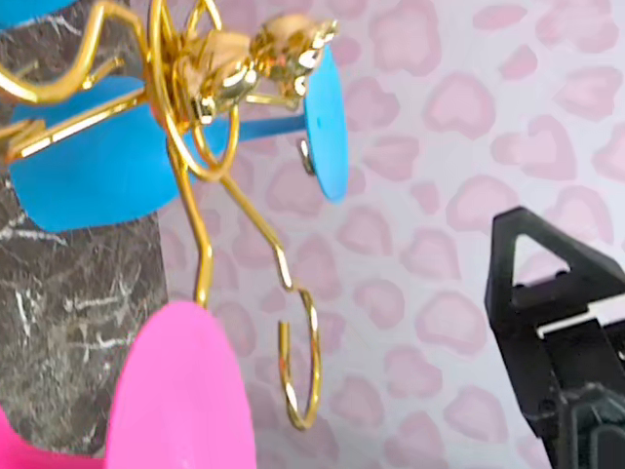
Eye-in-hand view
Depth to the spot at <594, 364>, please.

approx. 0.396 m

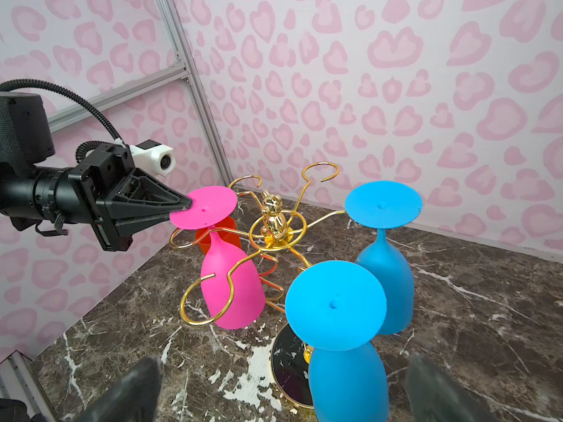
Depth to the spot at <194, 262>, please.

approx. 0.744 m

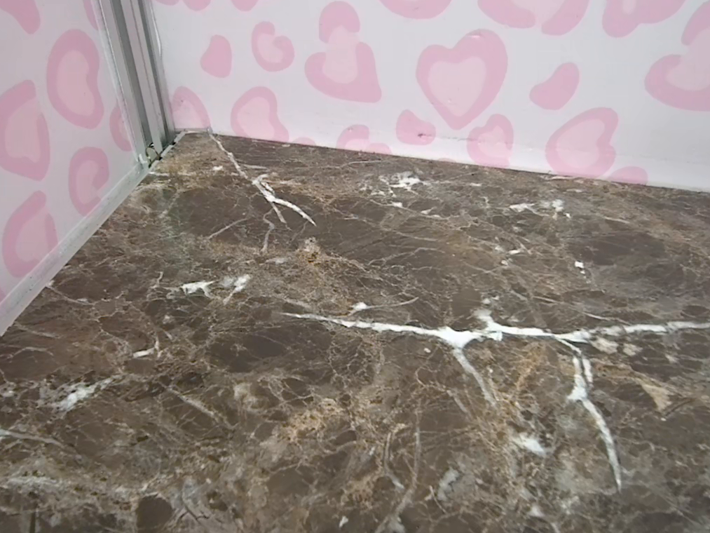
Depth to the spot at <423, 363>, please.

approx. 0.257 m

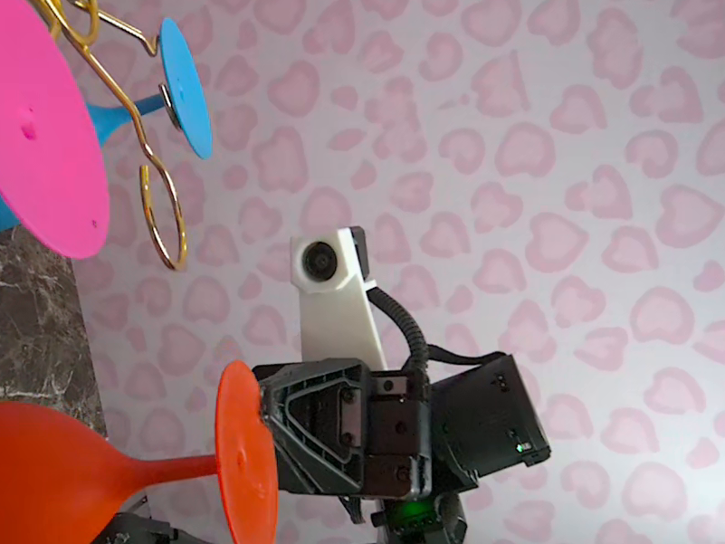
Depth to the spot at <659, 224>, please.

approx. 0.864 m

